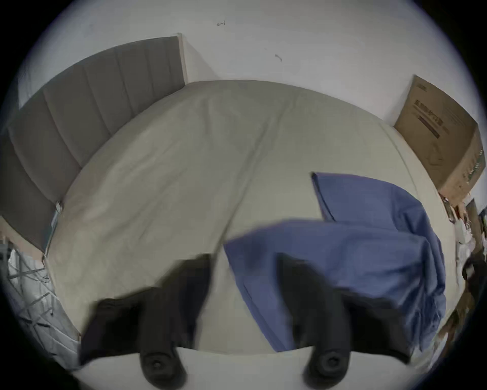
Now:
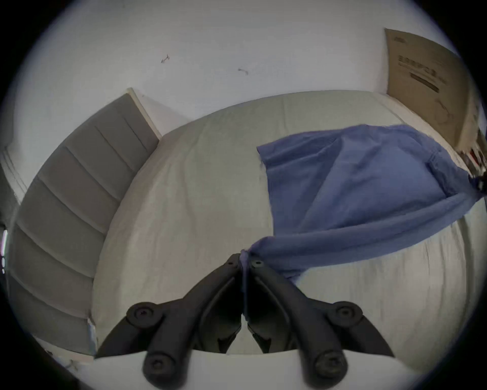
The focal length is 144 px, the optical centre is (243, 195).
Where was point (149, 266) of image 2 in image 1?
[156, 144]
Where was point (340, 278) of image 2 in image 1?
[306, 174]
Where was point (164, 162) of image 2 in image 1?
[189, 95]
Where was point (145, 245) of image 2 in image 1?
[156, 134]
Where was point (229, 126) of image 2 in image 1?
[251, 89]
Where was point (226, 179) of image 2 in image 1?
[240, 111]
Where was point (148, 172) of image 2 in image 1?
[171, 99]
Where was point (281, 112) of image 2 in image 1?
[295, 95]
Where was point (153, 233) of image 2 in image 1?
[168, 127]
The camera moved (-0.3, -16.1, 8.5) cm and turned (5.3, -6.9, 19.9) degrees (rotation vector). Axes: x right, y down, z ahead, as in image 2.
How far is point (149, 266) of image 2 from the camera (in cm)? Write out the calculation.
Match in image 1: (156, 144)
Lens distortion: too large to triangulate
Depth ≈ 22.7 cm
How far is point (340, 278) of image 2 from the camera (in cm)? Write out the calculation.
Match in image 1: (306, 174)
Lens distortion: too large to triangulate
Depth ≈ 13.8 cm
